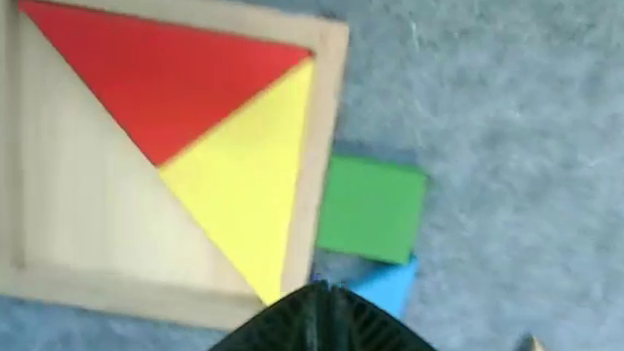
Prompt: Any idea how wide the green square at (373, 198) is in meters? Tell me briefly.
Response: A grasp on the green square at (373, 198) requires a jaw opening of about 0.036 metres.

